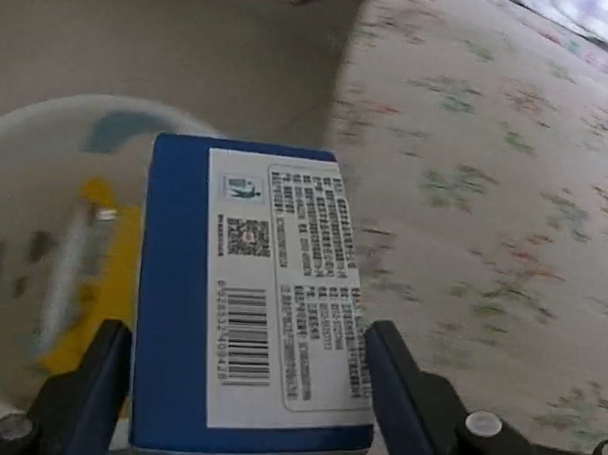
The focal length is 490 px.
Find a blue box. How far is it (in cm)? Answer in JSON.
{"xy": [250, 368], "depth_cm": 10.8}
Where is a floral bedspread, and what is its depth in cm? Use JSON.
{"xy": [520, 174], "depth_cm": 26.8}
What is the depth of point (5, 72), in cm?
72.4
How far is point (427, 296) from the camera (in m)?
0.211
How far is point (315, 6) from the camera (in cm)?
93.7
